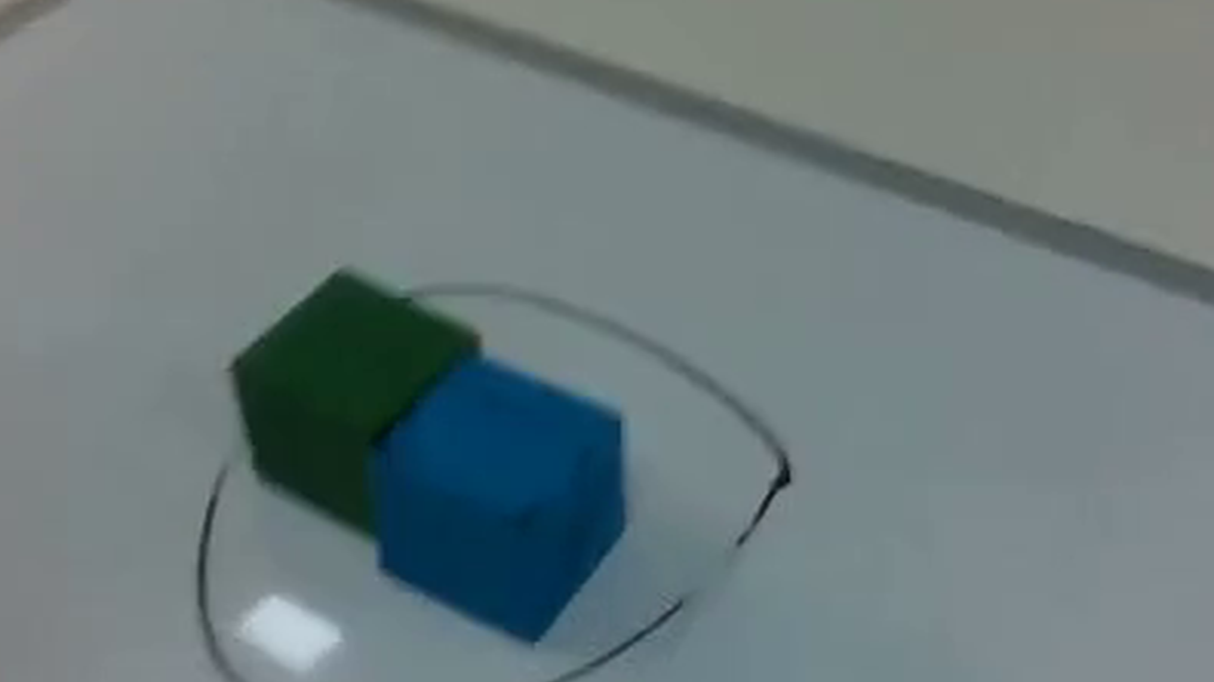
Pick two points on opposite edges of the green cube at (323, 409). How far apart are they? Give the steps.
Actual span ~ 6.3 cm
Edge pixels: (280, 484), (392, 293)
Apparent span = sqrt((392 - 280)**2 + (484 - 293)**2) = 221 px
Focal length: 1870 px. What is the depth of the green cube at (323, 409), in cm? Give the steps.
Depth = focal length * actual span / apparent span = 1870 * 6.3 / 221 = 53.3 cm
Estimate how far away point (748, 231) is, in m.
0.626
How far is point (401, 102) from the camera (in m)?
0.678
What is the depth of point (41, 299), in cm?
59.8
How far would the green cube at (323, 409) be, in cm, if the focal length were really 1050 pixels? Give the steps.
Depth = focal length * actual span / apparent span = 1050 * 6.3 / 221 = 29.9 cm
